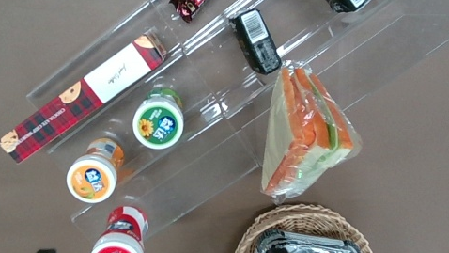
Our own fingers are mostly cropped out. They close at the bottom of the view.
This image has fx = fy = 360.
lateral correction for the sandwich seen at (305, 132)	Right
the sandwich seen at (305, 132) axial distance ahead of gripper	169 mm
